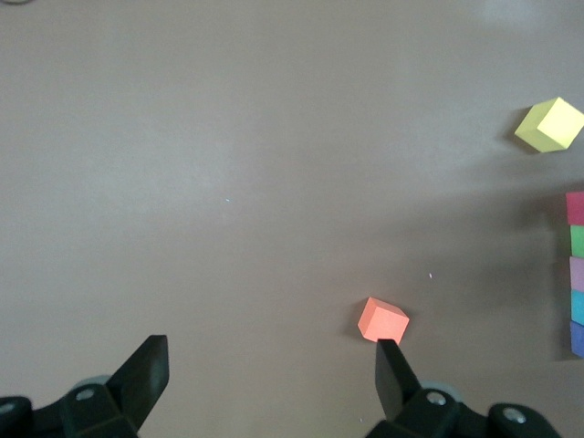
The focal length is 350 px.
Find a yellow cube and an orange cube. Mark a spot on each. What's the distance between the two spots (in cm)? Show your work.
Yellow cube: pixel (552, 123), depth ≈ 57.5 cm
Orange cube: pixel (384, 321), depth ≈ 60.6 cm
Offset in the image plane ≈ 42.8 cm
Depth offset = 60.6 − 57.5 = 3.1 cm
Straight-line distance = √(offset in the image plane² + depth offset²) = √(42.8² + 3.1²) = 42.9 cm
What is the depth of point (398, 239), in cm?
65.5
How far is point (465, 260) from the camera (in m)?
0.660
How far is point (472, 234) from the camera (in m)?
0.656
